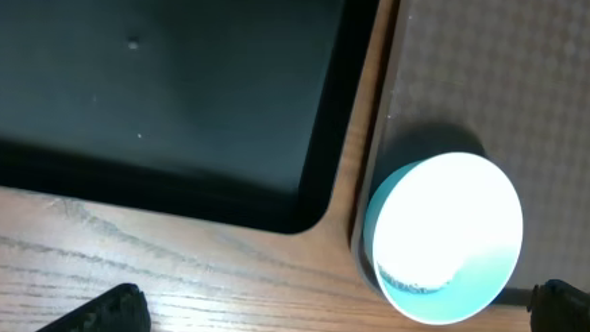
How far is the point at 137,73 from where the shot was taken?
27.5 centimetres

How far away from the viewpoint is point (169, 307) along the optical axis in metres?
0.295

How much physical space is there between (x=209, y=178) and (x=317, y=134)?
3.06 inches

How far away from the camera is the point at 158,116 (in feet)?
0.923

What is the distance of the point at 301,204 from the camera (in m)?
0.302

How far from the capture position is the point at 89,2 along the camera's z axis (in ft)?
0.870

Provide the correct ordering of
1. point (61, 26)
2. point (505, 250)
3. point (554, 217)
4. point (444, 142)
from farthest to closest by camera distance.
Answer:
point (554, 217)
point (444, 142)
point (505, 250)
point (61, 26)

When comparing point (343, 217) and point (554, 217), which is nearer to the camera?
point (343, 217)

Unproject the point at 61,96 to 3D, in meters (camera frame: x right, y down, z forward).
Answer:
(-0.135, -0.041, 0.267)

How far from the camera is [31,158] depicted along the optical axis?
267 mm

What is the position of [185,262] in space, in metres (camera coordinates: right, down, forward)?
(-0.070, 0.062, 0.294)

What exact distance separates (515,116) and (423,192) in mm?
111

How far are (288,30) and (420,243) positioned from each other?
0.596ft

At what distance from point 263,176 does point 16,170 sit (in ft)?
0.468

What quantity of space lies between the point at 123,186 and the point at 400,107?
0.196 meters

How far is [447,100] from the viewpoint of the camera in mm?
330

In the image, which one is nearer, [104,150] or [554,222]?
[104,150]

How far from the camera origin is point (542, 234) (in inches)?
14.43

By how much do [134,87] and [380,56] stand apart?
167 millimetres

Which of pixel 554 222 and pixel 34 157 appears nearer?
pixel 34 157

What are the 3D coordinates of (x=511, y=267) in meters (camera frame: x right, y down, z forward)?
(0.156, 0.074, 0.304)

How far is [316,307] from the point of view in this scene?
32.1cm

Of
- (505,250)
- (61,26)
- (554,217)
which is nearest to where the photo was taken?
(61,26)
